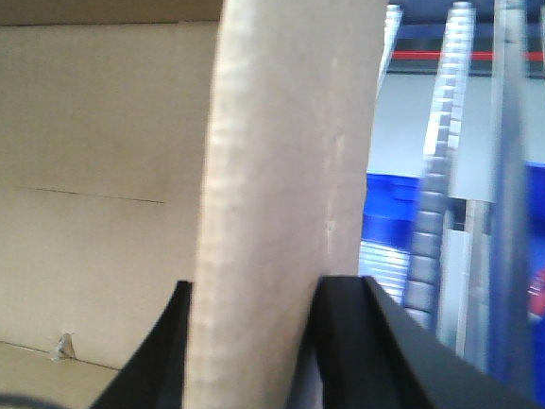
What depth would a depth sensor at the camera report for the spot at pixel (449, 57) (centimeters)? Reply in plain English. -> Roughly 81.5cm from the viewpoint.
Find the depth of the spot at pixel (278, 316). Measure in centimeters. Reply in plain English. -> 8.2cm from the camera.
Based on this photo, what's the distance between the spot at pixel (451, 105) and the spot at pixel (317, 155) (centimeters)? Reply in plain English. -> ~70.9cm
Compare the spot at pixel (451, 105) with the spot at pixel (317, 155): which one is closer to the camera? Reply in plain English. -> The spot at pixel (317, 155) is closer to the camera.
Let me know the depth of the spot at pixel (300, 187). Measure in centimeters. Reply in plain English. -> Around 9.3cm.
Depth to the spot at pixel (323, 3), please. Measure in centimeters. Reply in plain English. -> Maybe 10.0cm.
